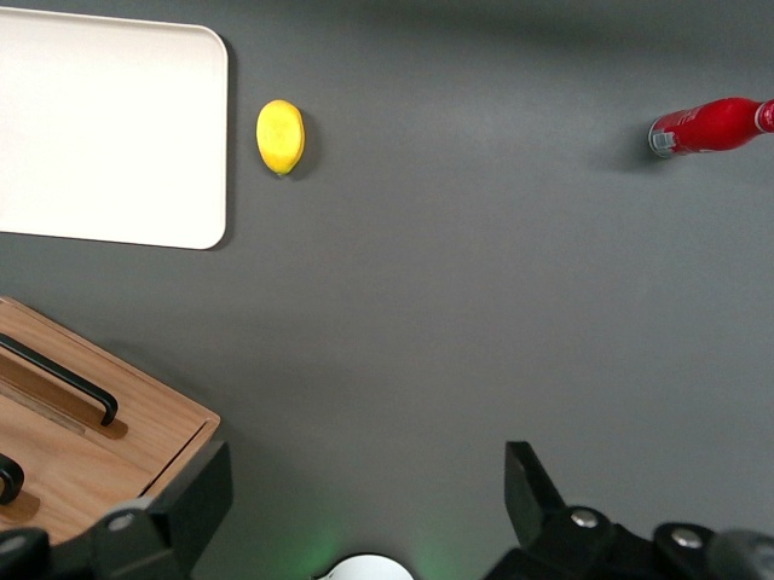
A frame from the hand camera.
Query: With the origin at the lemon and x increasing to the right in the image, is the thin dark bar handle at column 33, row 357's x coordinate negative or positive?
Result: negative
Query: Which arrow key, left or right, moves a cursor on this image from the lemon toward the thin dark bar handle?
Result: left
